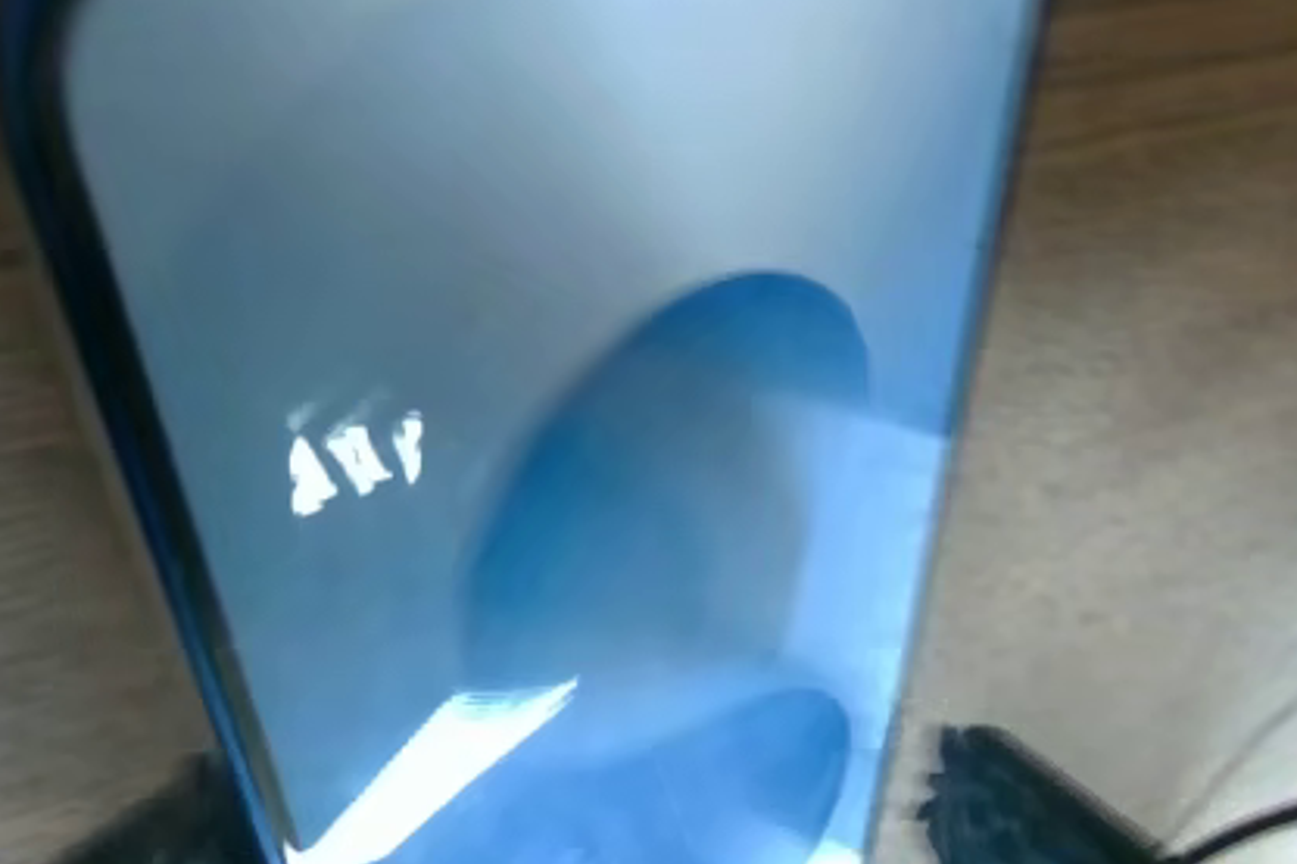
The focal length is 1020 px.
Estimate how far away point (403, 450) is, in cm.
7.3
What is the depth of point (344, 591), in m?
0.076
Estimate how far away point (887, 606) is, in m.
0.113
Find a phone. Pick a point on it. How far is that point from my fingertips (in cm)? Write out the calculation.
Where the fingertips would meet: pixel (643, 773), depth ≈ 9.5 cm
Phone: pixel (509, 145), depth ≈ 6.5 cm
Forward = object depth - fingertip depth = 6.5 - 9.5 = -3.0 cm
Right of the fingertips ≈ -0.8 cm
Down from the fingertips ≈ -5.1 cm
Distance = √(forward² + right² + down²) = √((-3.0)² + (-0.8)² + (-5.1)²) = 6.0 cm
